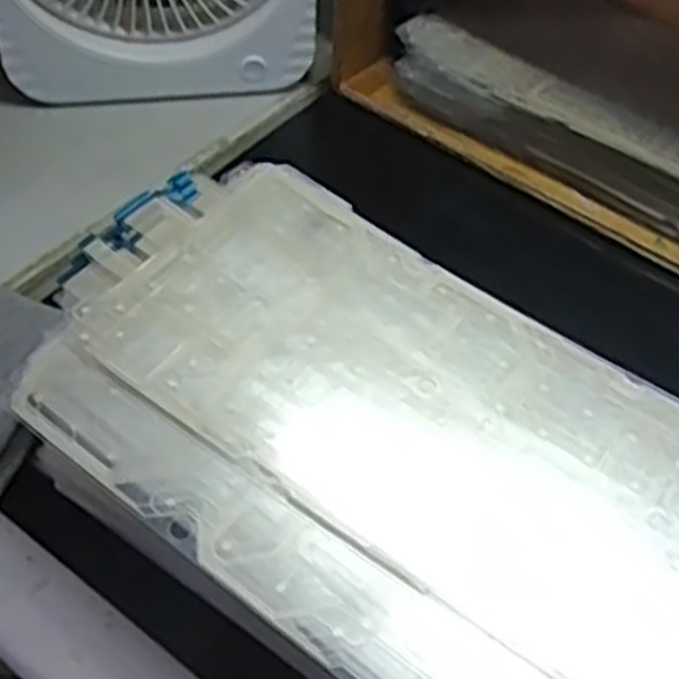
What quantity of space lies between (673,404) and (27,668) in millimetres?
270

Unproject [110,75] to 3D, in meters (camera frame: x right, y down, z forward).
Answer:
(-0.143, -0.164, 0.574)

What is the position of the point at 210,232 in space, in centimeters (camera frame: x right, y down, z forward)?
(-5.6, -4.7, 40.2)

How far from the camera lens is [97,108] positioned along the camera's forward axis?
1.890 ft

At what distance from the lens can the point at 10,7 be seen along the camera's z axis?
52.6 centimetres

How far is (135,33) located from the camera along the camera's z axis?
57.2 cm

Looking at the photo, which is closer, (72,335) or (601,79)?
(72,335)

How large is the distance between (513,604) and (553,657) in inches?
0.79

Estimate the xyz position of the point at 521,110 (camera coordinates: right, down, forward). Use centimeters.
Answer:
(10.5, -13.2, 52.0)

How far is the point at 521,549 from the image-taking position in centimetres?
31.9

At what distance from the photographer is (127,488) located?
33.4 centimetres

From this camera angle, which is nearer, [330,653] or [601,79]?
[330,653]

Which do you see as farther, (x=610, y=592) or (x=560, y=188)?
(x=560, y=188)

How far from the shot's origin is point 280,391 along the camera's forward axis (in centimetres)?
35.6

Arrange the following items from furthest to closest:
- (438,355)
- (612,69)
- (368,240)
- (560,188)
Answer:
(612,69) > (560,188) > (368,240) > (438,355)

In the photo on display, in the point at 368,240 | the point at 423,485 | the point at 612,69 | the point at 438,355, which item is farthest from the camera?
the point at 612,69

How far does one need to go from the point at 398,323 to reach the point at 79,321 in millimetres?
126

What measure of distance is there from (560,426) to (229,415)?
125 millimetres

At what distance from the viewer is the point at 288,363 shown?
0.363m

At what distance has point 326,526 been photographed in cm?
32.5

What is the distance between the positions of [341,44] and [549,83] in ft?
0.461

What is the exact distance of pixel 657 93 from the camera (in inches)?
24.33

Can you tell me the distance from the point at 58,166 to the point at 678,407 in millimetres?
385
